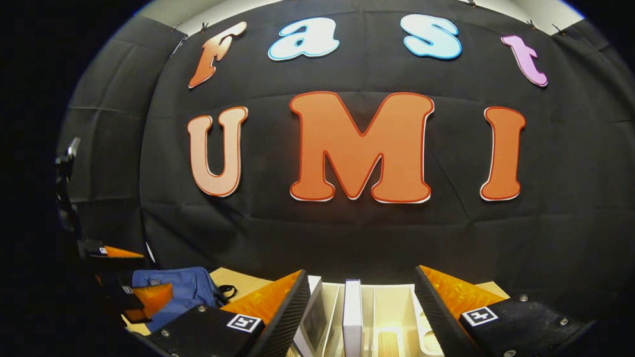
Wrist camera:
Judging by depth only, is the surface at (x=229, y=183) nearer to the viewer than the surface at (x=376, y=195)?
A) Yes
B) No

B

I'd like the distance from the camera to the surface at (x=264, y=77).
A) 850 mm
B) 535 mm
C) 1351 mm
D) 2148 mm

B

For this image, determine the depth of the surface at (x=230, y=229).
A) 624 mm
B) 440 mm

A

